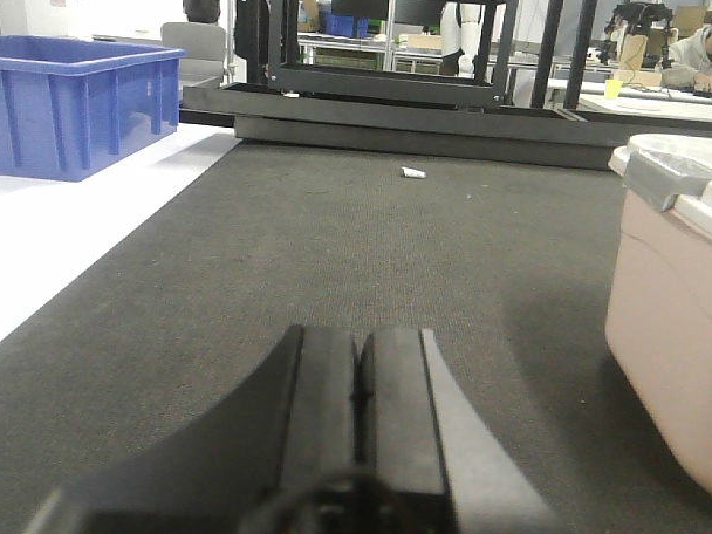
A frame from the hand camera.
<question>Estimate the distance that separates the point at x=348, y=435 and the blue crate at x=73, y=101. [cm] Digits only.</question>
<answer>81.2</answer>
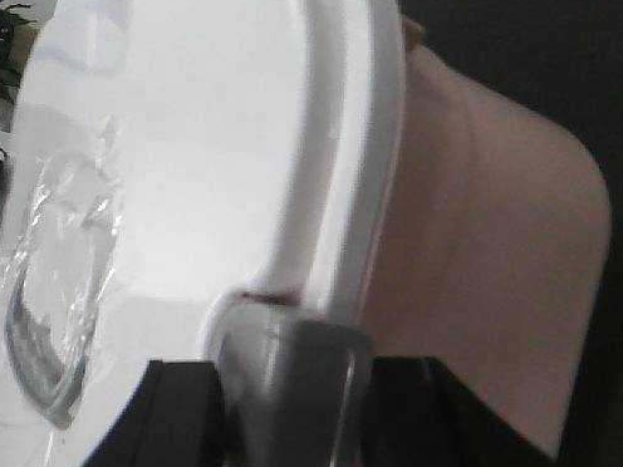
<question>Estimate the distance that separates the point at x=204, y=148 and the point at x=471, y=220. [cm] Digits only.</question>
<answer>6.1</answer>
